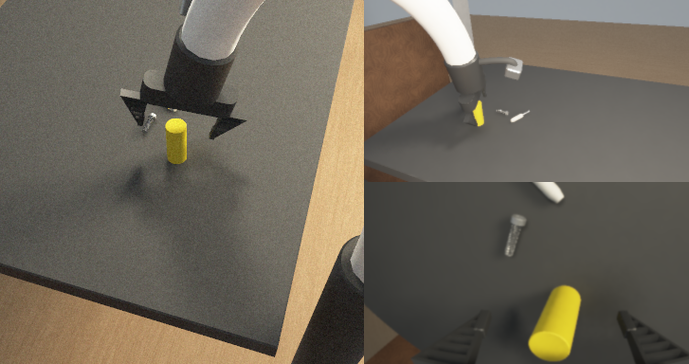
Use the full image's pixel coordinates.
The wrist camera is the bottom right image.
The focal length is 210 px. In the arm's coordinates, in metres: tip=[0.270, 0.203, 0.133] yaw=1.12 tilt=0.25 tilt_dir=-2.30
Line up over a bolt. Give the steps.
Bolt: at (514, 233)
Where the gripper would land: (565, 288)
Error right in the image ≈ -0.041 m
Error up in the image ≈ 0.049 m
Image right, in the arm's axes = (cos(yaw), sin(yaw)) = (cos(1.12), sin(1.12)) = (0.436, 0.900)
Image up, in the arm's axes = (-sin(yaw), cos(yaw)) = (-0.900, 0.436)
Move = error right × image right + error up × image up = -0.041 × (0.436, 0.900) + 0.049 × (-0.900, 0.436) = (-0.062, -0.016) m
Goal = tip + move = (0.270, 0.203) + (-0.062, -0.016) = (0.208, 0.187) m
Distance to move = √((-0.062)² + (-0.016)²) = 0.064 m
Lined up before the move (within 0.02 m)? 0.064 ≥ 0.02, so no
